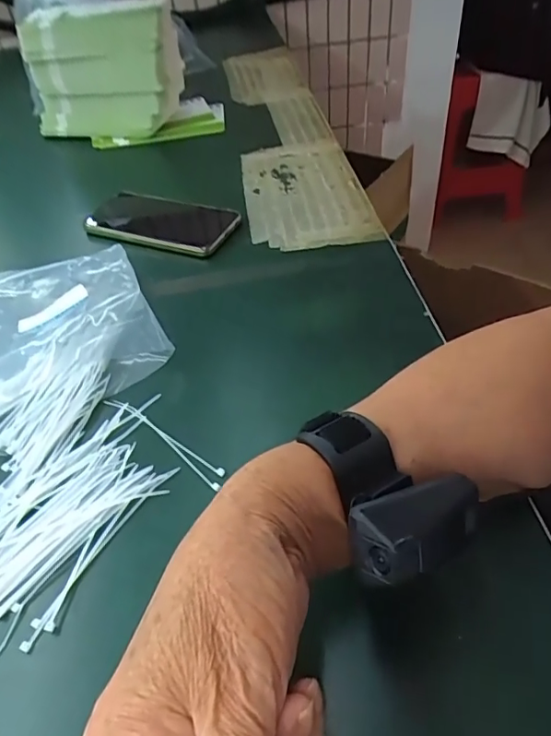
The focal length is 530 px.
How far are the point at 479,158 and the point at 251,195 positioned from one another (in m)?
1.364

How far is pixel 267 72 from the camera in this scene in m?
0.899

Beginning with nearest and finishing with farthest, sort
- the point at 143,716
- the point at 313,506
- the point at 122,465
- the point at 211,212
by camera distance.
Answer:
the point at 143,716 < the point at 313,506 < the point at 122,465 < the point at 211,212

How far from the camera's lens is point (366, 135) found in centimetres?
143.2

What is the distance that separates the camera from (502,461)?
0.281 meters

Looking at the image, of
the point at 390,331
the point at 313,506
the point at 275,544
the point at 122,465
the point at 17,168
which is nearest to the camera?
the point at 275,544

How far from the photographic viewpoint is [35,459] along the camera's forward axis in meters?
0.359

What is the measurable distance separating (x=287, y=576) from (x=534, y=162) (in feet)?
7.164

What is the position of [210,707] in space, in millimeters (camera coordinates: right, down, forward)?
(-21, 110, 170)

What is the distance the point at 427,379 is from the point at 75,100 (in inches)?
26.48

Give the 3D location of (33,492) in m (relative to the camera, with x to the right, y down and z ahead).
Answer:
(-0.158, 0.081, 0.342)

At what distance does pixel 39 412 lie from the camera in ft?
1.259

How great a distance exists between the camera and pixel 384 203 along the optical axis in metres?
1.321

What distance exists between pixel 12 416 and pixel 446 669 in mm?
324

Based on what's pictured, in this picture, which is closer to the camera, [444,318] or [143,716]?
[143,716]

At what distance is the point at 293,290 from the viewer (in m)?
0.463

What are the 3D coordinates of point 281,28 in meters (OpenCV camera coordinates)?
(0.014, -0.809, 1.251)

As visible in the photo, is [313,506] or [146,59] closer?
[313,506]

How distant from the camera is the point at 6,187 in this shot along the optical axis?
84.0 cm

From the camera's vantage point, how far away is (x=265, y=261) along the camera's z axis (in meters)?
0.503

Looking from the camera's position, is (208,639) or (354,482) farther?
(354,482)

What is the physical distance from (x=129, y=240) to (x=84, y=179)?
27.0 cm
